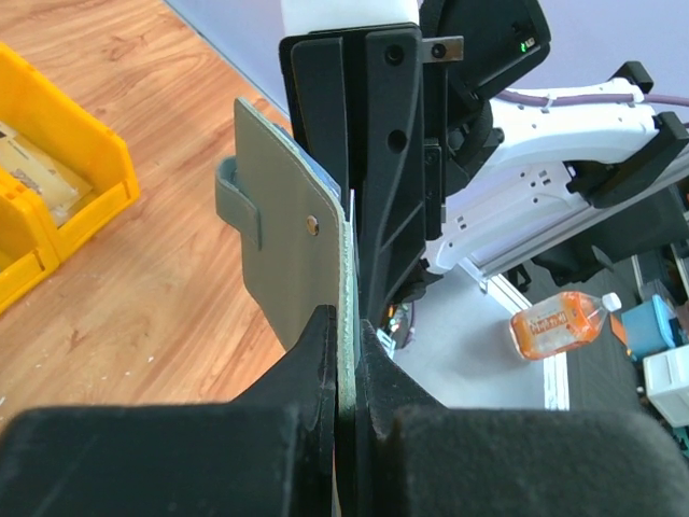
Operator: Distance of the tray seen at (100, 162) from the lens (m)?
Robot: About 0.482 metres.
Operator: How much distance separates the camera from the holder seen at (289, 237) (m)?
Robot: 0.168 metres, roughly.
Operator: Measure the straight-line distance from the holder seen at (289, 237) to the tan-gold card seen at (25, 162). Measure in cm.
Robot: Around 43.4 centimetres.
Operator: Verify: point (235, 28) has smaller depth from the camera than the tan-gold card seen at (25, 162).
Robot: No
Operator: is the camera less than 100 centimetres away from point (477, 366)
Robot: Yes
